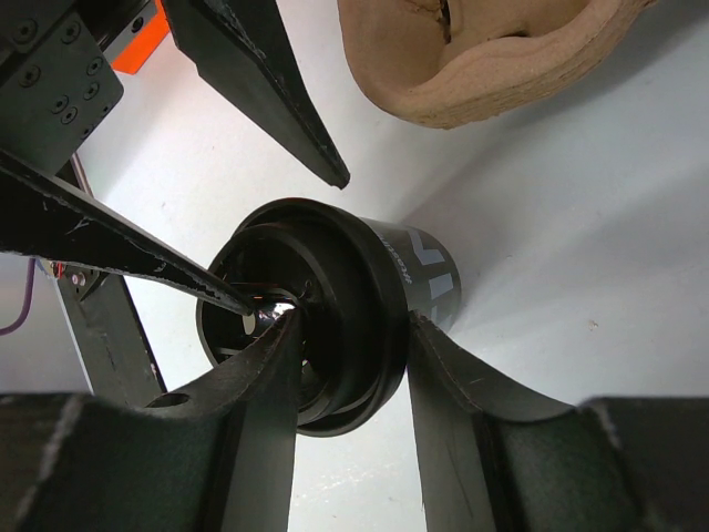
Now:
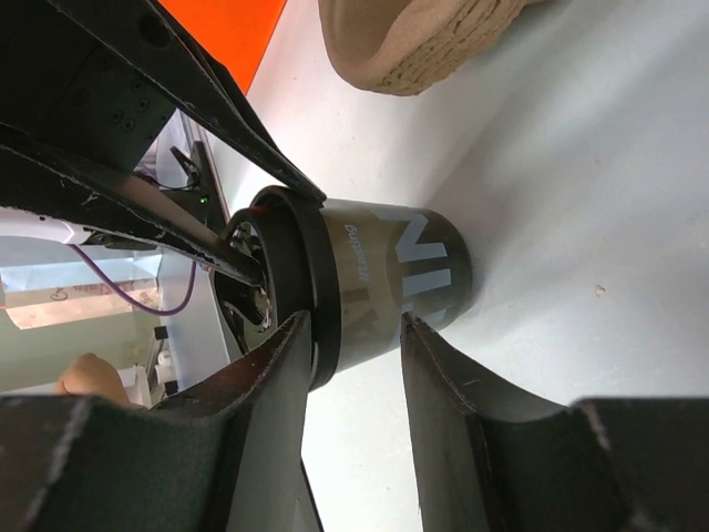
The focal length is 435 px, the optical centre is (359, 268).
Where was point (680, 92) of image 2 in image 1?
[676, 167]
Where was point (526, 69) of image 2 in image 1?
[531, 118]
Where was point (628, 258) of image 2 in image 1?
[621, 299]
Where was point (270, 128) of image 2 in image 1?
[177, 117]
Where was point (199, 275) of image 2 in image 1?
[37, 280]
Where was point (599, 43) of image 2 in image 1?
[607, 111]
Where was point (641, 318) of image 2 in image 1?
[630, 349]
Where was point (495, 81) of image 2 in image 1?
[496, 123]
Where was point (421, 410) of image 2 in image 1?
on the gripper
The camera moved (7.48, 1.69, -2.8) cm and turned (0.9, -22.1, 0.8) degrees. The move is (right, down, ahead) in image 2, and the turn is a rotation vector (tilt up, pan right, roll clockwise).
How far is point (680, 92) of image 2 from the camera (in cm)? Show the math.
In image 1: (676, 167)
Lens distortion: small
With the camera's turn undone = (676, 167) rotated by (-0.9, 22.1, -0.8) degrees = (1054, 115)
Disparity in x = 1054 - 680 = 374 px
Pixels from centre = 1054 - 359 = 695 px
Depth = (focal length * move right - pixels from centre * move ahead) / disparity = (435 * 7.48 - 695 * (-2.8)) / 374 = (3253.8 - (-1946)) / 374 = 5199.8 / 374 = 13.9 cm
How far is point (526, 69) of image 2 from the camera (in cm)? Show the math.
In image 1: (531, 118)
Lens distortion: small
With the camera's turn undone = (531, 118) rotated by (-0.9, 22.1, -0.8) degrees = (769, 80)
Disparity in x = 769 - 526 = 243 px
Pixels from centre = 769 - 359 = 410 px
Depth = (focal length * move right - pixels from centre * move ahead) / disparity = (435 * 7.48 - 410 * (-2.8)) / 243 = (3253.8 - (-1148)) / 243 = 4401.8 / 243 = 18.1 cm
